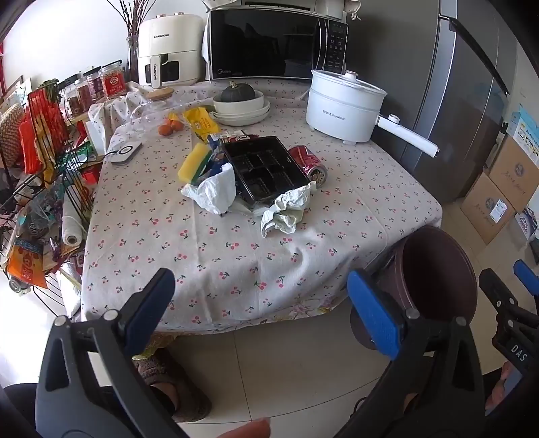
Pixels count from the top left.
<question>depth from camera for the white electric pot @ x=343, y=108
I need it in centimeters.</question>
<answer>45.7</answer>
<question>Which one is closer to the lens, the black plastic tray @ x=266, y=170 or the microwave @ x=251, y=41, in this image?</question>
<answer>black plastic tray</answer>
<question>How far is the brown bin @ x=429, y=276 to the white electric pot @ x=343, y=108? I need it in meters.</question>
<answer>0.503</answer>
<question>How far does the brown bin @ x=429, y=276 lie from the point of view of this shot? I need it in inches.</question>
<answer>15.6</answer>
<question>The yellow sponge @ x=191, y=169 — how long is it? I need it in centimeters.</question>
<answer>6.6</answer>
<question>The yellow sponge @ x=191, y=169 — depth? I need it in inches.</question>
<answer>11.5</answer>
